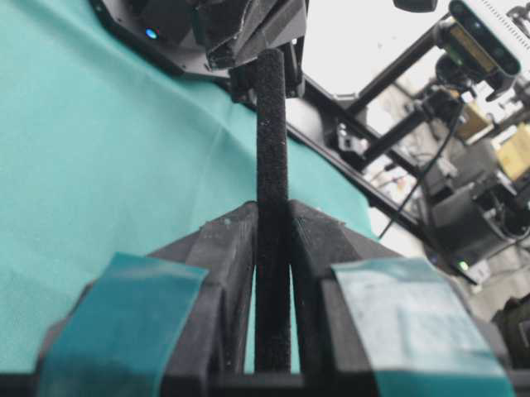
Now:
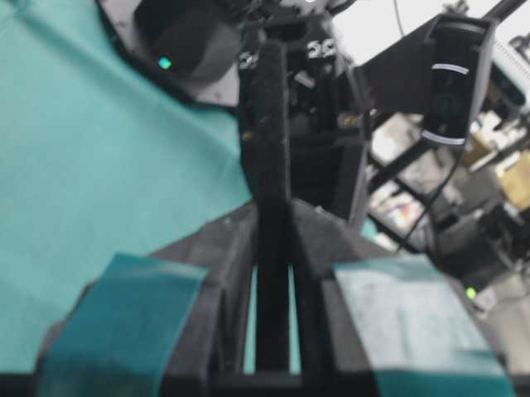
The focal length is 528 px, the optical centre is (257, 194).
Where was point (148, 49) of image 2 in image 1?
[134, 20]
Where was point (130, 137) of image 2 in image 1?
[116, 111]
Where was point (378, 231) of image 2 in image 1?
[370, 205]
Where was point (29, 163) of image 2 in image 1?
[11, 137]
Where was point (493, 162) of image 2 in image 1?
[490, 135]
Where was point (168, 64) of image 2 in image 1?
[154, 36]
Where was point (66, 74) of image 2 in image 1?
[49, 46]
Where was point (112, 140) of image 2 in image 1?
[97, 113]
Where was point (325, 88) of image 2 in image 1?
moved
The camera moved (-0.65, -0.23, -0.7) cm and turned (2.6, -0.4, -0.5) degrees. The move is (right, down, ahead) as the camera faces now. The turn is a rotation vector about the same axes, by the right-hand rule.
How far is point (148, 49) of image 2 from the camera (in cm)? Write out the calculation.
Same point in image 1: (134, 20)
Lens distortion: small
Corrected for the turn = (134, 20) rotated by (-2.6, 0.4, 0.5) degrees = (141, 45)
Disparity in x = 141 − 148 = -7 px, too small to triangulate
Depth ≈ 57.6 cm
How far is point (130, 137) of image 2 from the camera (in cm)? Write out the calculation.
Same point in image 1: (116, 111)
Lens distortion: small
Corrected for the turn = (116, 111) rotated by (-2.6, 0.4, 0.5) degrees = (121, 134)
Disparity in x = 121 − 130 = -9 px, too small to triangulate
Depth ≈ 50.4 cm
